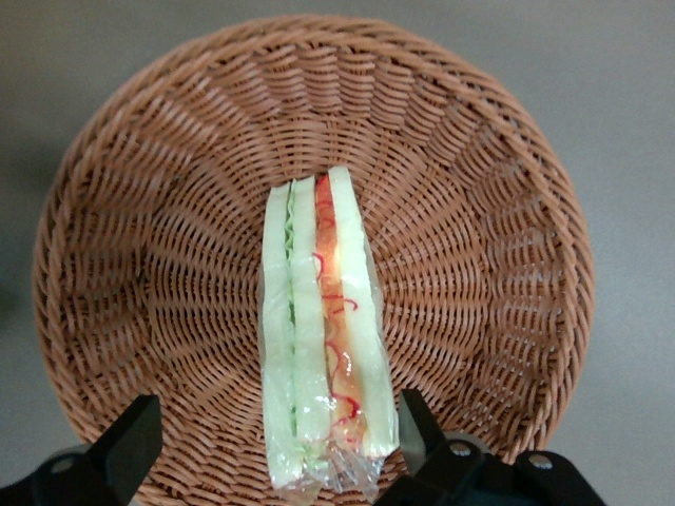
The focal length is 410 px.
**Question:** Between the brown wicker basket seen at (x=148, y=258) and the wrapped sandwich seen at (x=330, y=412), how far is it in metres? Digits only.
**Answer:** 0.167

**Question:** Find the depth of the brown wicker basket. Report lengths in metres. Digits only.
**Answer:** 0.254

